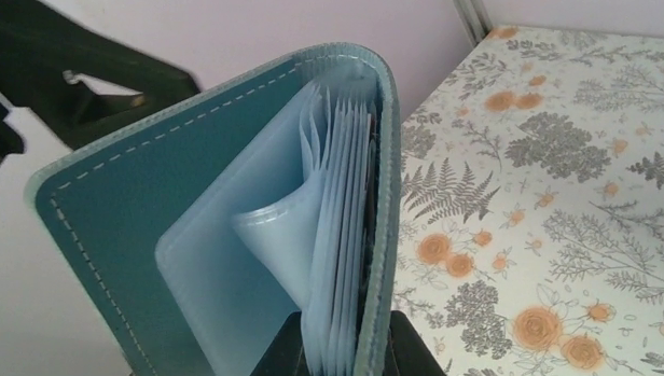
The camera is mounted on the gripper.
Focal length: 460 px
Query: Does point (420, 231) fall at a range of less than 50 inches from the camera?
Result: yes
Query: Where along the depth axis is point (450, 372), counting from the camera (inches)?
Result: Somewhere near 17.1 inches.
Query: I want the one farther from the camera, point (424, 210) or point (654, 175).
Result: Point (424, 210) is further away.
